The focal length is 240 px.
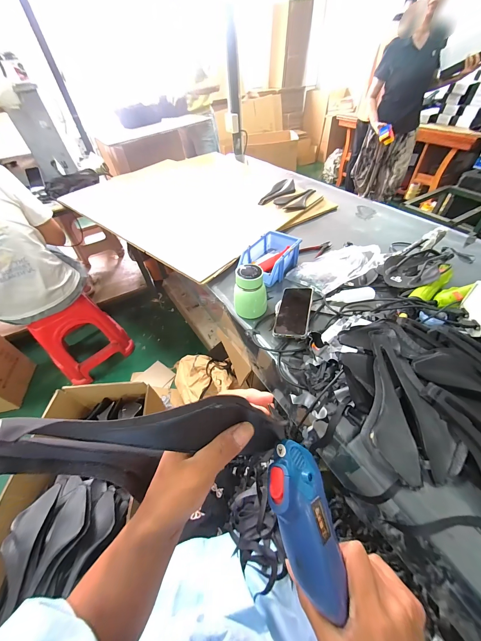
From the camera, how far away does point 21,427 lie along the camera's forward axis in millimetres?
165

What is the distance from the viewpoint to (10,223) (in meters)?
0.873

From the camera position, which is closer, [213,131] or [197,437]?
[197,437]

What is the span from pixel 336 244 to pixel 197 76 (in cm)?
204.9

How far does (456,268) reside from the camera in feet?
2.410

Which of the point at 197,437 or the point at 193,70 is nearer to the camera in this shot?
the point at 197,437

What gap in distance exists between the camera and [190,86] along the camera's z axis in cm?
191.2

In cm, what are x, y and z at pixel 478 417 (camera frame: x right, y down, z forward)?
(36.5, 14.9, 36.7)

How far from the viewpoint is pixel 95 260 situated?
2.173 m

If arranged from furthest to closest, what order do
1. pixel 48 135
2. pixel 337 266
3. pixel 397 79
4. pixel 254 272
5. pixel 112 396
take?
1. pixel 397 79
2. pixel 48 135
3. pixel 112 396
4. pixel 337 266
5. pixel 254 272

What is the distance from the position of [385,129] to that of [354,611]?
2.443 m

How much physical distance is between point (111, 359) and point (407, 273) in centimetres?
157.4

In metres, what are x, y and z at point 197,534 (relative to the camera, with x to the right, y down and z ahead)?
(-0.088, 0.436, 0.491)

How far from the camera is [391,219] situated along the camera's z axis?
90.6cm

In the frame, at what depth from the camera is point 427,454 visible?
369 millimetres

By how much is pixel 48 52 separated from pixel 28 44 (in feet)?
0.328

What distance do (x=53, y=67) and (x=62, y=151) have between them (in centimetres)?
44.1

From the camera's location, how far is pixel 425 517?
349 mm

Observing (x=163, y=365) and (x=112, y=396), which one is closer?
(x=112, y=396)

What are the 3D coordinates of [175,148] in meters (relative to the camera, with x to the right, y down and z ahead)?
(-0.551, -1.447, 2.018)

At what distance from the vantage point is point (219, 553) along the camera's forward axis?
1.523 feet

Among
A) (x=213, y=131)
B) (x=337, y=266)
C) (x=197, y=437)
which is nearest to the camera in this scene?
(x=197, y=437)

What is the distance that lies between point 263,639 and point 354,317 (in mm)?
537
